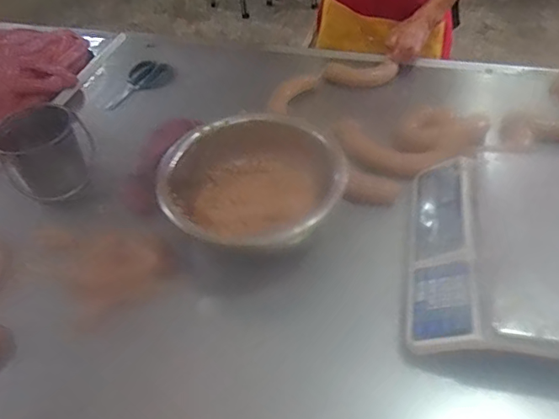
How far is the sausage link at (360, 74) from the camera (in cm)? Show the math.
Edges: (322, 75), (398, 72)
Physical size ≈ 16.9 cm
Size in the image = sqrt((398 - 322)^2 + (75 - 72)^2) = 76 px
Focal length ≈ 490 px
Distance from the camera = focal length * physical size / size in the image = 490 * 16.9 / 76 = 109.0 cm
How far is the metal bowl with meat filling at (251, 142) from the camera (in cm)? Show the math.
Edges: (155, 181), (347, 181)
Physical size ≈ 32.8 cm
Size in the image = 347 - 155 = 192 px
Distance from the camera = focal length * physical size / size in the image = 490 * 32.8 / 192 = 83.7 cm
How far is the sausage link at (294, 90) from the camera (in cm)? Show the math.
Edges: (270, 111), (311, 74)
Physical size ≈ 12.3 cm
Size in the image = sqrt((311 - 270)^2 + (111 - 74)^2) = 55 px
Distance from the camera = focal length * physical size / size in the image = 490 * 12.3 / 55 = 109.6 cm
